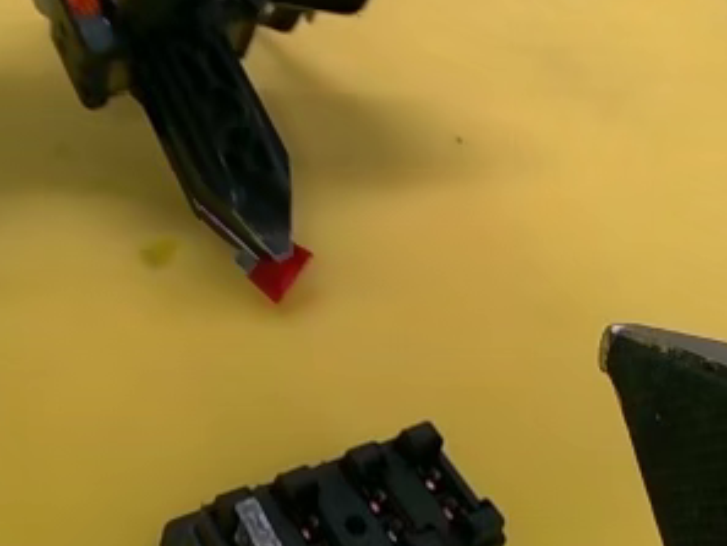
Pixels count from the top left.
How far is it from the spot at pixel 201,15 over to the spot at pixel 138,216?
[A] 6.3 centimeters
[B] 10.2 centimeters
[A]
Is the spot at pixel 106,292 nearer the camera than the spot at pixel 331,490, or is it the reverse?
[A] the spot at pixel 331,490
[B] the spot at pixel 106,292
[A]
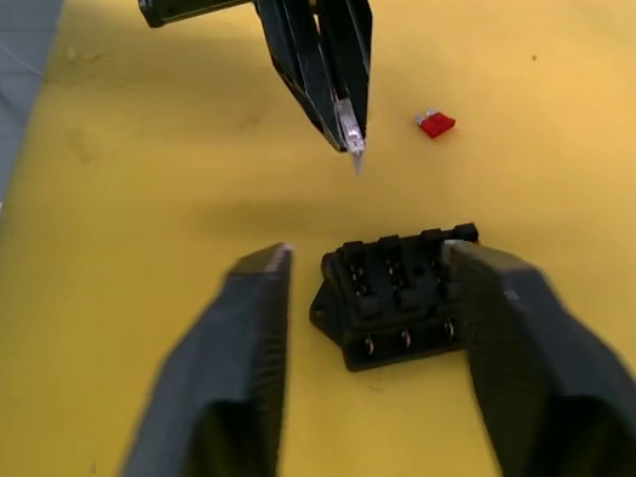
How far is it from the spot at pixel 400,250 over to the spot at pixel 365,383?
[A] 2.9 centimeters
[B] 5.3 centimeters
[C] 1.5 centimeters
[B]
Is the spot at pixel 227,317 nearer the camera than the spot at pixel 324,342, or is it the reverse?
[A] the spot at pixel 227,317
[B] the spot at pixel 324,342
[A]
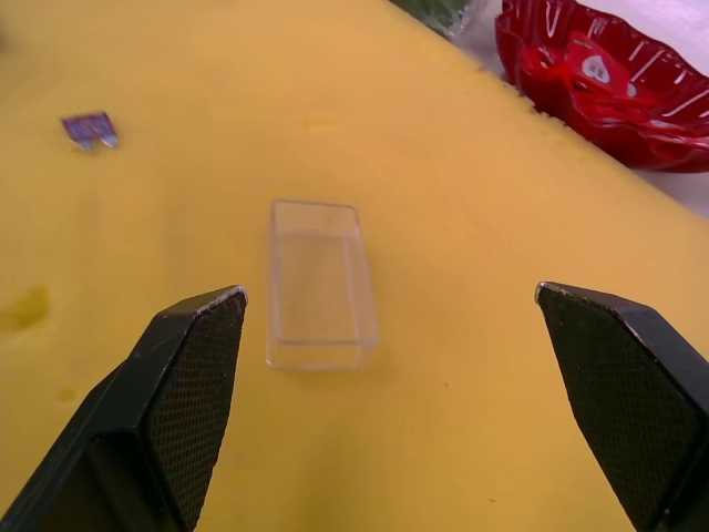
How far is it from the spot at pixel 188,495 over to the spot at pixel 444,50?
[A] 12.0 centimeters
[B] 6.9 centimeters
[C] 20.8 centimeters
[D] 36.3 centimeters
[D]
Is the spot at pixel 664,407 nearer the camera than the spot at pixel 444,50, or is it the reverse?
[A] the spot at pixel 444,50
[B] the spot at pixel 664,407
[B]
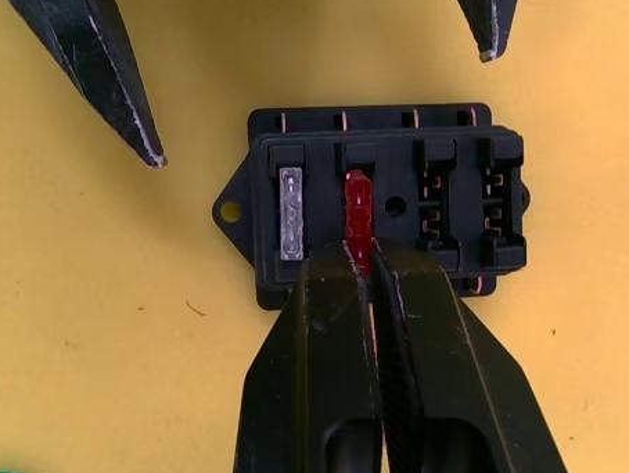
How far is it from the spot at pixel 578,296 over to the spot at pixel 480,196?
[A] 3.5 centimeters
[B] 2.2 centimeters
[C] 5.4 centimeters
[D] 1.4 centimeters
[C]
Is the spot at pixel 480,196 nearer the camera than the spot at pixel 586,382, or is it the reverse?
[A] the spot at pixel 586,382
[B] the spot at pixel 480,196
[B]
